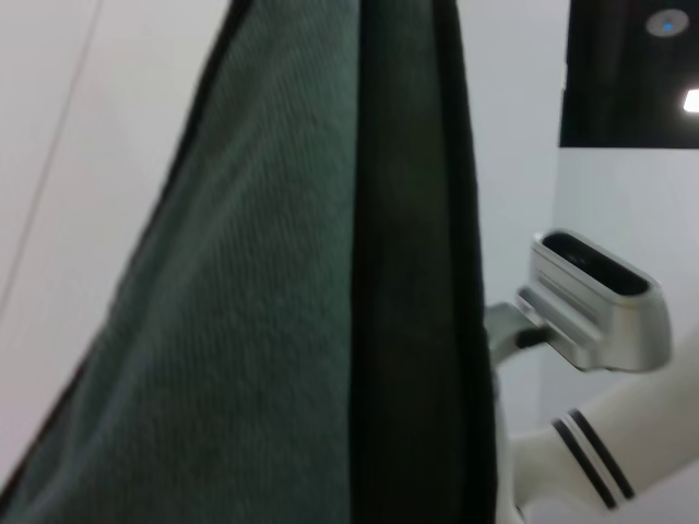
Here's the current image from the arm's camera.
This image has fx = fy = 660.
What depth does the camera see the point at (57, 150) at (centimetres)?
54.6 centimetres
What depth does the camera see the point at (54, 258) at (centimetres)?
54.8 centimetres
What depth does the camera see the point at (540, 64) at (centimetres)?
91.5 centimetres
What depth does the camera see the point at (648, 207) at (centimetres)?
137.9 centimetres
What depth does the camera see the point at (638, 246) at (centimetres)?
134.9 centimetres
